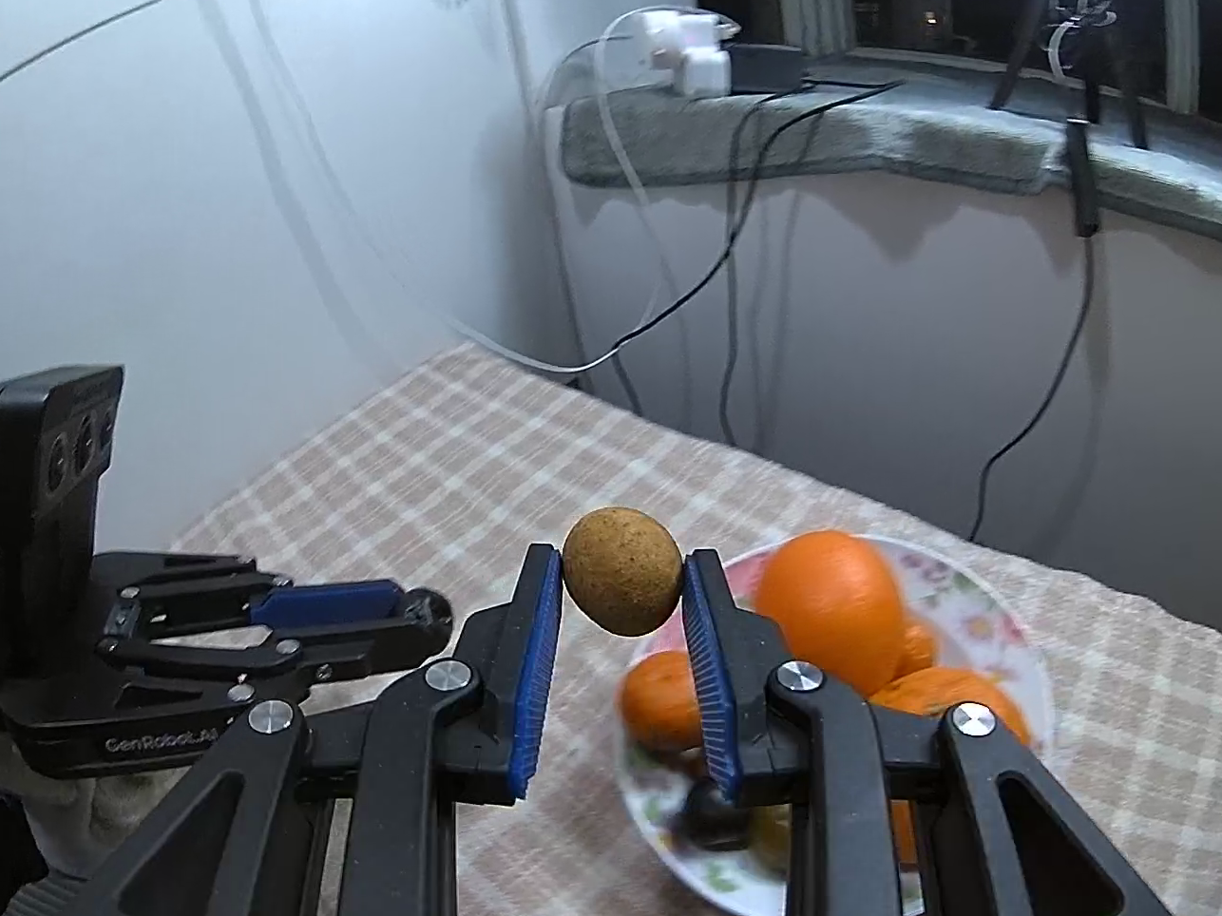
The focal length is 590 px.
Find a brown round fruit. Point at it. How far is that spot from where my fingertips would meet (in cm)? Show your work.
Where the fingertips would meet: pixel (620, 578), depth: about 12.9 cm
Brown round fruit: pixel (620, 569), depth: about 11.2 cm
Ahead = object depth - fingertip depth = 11.2 - 12.9 = -1.7 cm
Right of the fingertips: about 0.0 cm
Down from the fingertips: about -0.6 cm
Total distance = sqrt(ahead^2 + right^2 + down^2) = sqrt((-1.7)^2 + 0.0^2 + (-0.6)^2) = 1.8 cm
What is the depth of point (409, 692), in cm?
7.4
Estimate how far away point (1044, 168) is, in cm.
25.7
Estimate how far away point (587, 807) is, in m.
0.206
